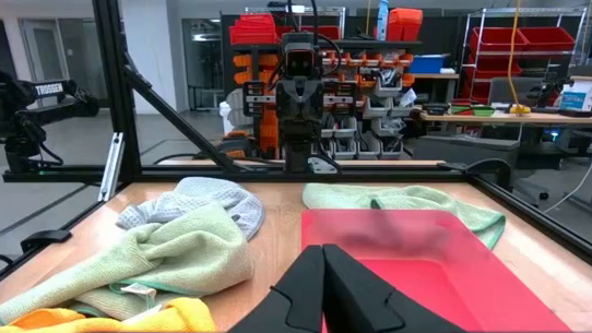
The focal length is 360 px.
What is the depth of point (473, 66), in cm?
435.1
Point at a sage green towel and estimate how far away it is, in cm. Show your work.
Position in the image: (323, 195)
Edges: (308, 184), (503, 227)
Size in the image = √((503 − 308)² + (227 − 184)²) = 200 px
True size ≈ 32.5 cm
Distance from the camera = focal length × true size ÷ size in the image = 360 × 32.5 ÷ 200 = 58.5 cm
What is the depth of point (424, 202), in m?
0.535
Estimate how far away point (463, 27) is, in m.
4.397
